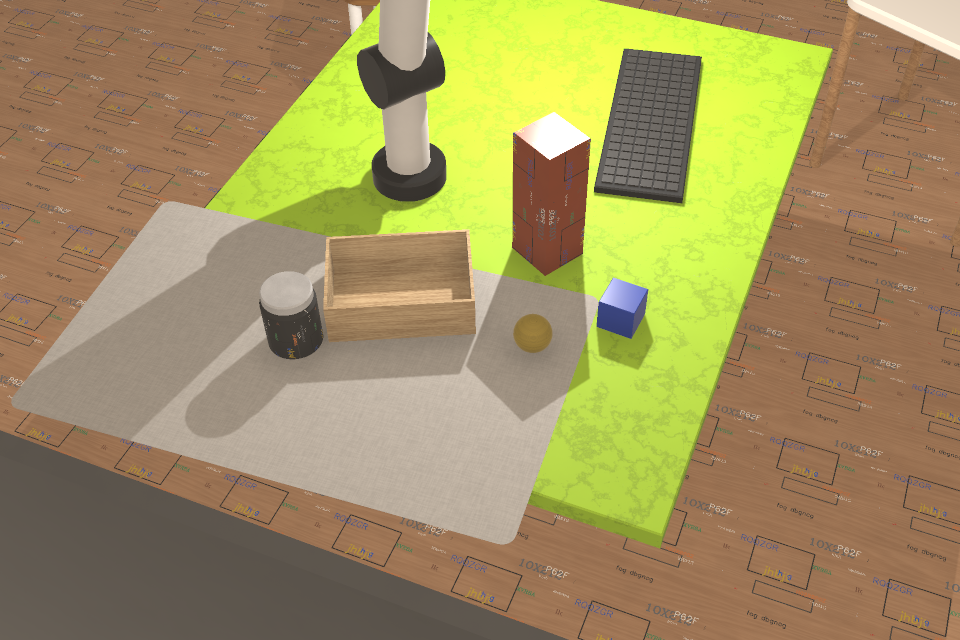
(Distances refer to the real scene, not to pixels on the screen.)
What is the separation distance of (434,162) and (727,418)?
0.888 m

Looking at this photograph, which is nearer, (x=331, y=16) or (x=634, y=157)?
(x=634, y=157)

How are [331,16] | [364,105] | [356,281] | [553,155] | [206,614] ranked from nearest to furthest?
[206,614], [553,155], [356,281], [364,105], [331,16]

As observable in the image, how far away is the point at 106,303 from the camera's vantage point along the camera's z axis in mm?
1537

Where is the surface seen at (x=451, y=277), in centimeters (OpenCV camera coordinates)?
(-3.9, -5.8, 155.6)

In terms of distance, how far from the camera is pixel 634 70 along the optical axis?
72.89 inches

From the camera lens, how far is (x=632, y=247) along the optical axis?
1.595 meters

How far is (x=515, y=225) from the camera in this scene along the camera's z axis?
1.558 metres

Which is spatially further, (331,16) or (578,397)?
(331,16)

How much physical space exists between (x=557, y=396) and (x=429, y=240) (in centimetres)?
28.9

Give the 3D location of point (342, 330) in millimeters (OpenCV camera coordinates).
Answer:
(-178, 14, 1468)

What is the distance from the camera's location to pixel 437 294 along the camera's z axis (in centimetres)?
153.5

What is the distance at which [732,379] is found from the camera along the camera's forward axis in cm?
228.9

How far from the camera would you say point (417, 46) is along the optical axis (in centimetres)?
148.6

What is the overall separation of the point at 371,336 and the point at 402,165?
29.5cm

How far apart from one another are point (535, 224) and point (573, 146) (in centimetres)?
13.3

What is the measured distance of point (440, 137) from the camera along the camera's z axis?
5.797ft
